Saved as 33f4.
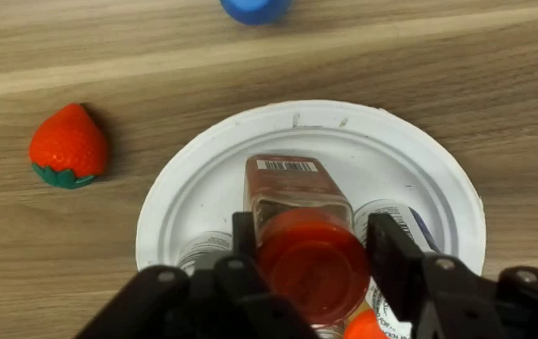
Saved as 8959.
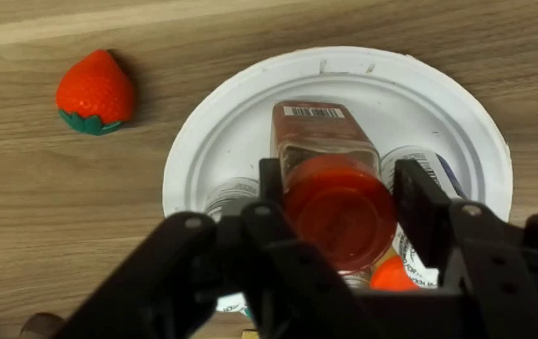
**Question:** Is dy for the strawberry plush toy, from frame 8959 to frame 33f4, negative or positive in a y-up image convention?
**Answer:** negative

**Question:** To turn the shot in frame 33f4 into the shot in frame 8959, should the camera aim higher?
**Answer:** no

